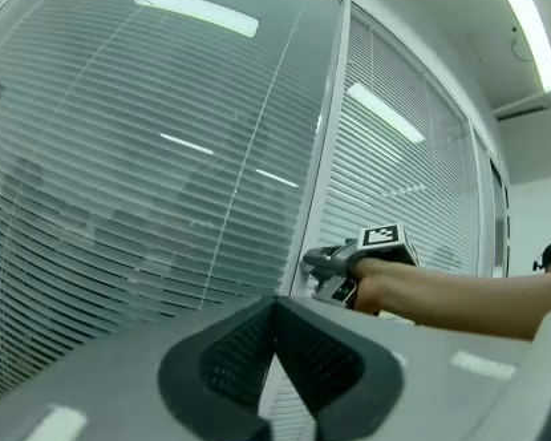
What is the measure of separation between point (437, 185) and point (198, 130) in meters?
0.846

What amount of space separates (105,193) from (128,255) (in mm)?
119

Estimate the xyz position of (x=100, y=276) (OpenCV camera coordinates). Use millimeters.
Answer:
(-308, 106, 285)

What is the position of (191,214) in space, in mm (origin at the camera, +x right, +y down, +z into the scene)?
(-154, -10, 354)

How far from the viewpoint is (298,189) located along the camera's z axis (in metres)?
0.437

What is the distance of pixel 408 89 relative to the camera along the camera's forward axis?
644mm

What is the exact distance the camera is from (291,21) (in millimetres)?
453

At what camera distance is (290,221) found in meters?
0.426

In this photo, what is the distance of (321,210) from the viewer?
1.392 ft

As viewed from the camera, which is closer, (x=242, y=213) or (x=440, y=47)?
(x=242, y=213)

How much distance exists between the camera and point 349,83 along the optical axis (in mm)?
515

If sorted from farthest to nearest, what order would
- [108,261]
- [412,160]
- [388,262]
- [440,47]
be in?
[440,47] > [412,160] > [108,261] > [388,262]

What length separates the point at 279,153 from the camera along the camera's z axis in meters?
0.424

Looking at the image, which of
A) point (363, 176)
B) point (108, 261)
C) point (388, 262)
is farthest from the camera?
point (363, 176)

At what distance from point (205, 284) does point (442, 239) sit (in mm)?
825

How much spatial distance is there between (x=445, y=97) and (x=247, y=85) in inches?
45.58

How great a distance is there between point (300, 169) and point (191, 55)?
0.370 metres

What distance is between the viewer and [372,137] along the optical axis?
529mm

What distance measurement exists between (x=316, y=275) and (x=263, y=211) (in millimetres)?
164

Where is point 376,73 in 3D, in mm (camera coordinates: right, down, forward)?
(370, -528, 570)

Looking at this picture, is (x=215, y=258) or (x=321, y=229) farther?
(x=321, y=229)

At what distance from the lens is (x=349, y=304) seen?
0.843ft

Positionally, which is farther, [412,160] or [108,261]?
[412,160]
